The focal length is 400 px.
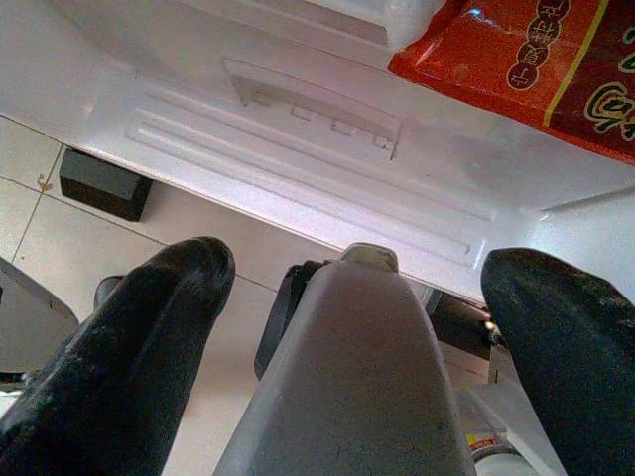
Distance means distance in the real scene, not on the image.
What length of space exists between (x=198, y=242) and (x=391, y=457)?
2.34 inches

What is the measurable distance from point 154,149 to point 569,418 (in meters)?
0.45

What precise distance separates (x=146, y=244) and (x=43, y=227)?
0.572ft

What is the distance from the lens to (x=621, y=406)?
6.0cm

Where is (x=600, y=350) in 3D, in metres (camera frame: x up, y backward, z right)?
(-0.019, -0.063, 0.046)

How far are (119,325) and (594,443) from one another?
8.0 centimetres

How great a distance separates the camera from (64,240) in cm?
62.2

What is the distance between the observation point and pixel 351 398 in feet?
0.27

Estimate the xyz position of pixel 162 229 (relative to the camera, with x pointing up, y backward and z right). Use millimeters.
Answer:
(4, -598, -234)

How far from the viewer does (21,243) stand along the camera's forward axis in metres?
0.62

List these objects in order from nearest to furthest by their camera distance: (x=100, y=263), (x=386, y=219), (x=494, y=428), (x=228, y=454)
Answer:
(x=228, y=454)
(x=494, y=428)
(x=386, y=219)
(x=100, y=263)

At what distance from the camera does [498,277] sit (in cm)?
9.6

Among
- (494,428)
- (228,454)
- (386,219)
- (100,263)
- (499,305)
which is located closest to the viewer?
(228,454)

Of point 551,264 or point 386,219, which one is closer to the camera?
point 551,264

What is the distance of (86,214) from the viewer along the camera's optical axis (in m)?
0.62

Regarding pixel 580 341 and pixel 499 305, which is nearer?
pixel 580 341

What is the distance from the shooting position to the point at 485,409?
1.149ft

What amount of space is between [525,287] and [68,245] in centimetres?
69.1

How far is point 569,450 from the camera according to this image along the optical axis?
0.237 ft

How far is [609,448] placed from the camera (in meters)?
0.06

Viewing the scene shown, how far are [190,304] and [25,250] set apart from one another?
2.282ft

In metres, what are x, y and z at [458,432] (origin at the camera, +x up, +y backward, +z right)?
(-0.036, -0.071, 0.026)

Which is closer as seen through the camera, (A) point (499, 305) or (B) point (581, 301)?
(B) point (581, 301)
